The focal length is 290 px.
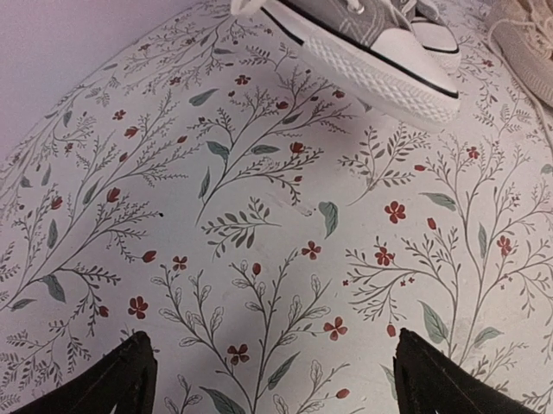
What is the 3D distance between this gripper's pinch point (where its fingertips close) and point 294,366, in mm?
83

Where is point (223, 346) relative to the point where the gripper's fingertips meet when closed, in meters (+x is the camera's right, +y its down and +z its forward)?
(-0.032, 0.039, 0.076)

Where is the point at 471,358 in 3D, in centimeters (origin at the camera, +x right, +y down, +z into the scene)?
(13.0, 10.3, 14.5)

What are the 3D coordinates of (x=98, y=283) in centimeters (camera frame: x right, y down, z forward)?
(-13.6, 6.3, 19.7)

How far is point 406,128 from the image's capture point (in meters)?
0.238

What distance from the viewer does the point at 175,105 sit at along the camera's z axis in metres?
0.281

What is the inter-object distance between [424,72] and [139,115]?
0.270 metres

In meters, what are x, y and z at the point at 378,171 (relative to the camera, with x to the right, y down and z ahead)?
(0.081, -0.025, 0.220)

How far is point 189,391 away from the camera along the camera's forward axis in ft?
0.513

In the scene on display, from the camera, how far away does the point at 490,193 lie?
20.0cm

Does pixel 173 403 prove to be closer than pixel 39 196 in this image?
Yes

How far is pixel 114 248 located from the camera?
21.0cm

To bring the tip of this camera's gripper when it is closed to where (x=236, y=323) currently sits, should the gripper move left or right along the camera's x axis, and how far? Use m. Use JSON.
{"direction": "left", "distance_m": 0.024}

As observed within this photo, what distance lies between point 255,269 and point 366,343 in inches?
3.44

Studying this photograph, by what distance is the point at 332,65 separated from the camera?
0.124 metres

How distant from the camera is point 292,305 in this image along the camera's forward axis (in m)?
0.179

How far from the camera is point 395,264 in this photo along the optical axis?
18.4 cm

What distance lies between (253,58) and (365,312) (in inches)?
11.09

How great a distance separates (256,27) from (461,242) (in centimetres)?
34.7

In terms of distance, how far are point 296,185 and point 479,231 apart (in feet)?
0.485

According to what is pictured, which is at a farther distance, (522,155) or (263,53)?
(263,53)

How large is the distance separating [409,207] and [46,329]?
30.8cm

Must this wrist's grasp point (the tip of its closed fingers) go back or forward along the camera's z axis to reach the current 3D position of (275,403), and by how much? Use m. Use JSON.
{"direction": "forward", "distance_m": 0.056}

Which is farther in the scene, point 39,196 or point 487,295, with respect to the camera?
point 39,196

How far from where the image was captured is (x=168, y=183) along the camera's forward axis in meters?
0.234

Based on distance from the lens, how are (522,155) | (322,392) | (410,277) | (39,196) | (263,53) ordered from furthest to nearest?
(263,53) > (39,196) > (522,155) > (410,277) > (322,392)

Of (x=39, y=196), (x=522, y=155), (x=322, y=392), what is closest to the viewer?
(x=322, y=392)
